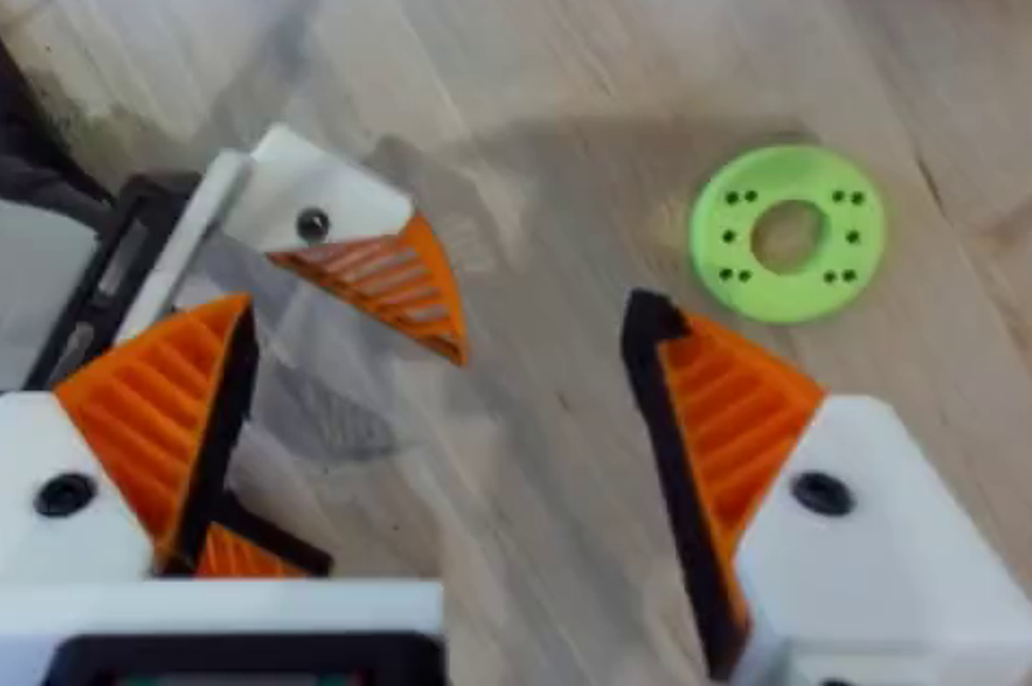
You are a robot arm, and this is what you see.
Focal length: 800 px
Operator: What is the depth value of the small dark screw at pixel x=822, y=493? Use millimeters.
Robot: The camera is 107 mm from the small dark screw at pixel x=822, y=493.
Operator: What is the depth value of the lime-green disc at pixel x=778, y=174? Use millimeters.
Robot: The camera is 377 mm from the lime-green disc at pixel x=778, y=174.
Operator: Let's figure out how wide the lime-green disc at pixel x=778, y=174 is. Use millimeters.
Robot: Probably around 90 mm.
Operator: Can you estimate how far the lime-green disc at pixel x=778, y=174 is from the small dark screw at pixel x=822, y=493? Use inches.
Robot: I get 12.0 in.
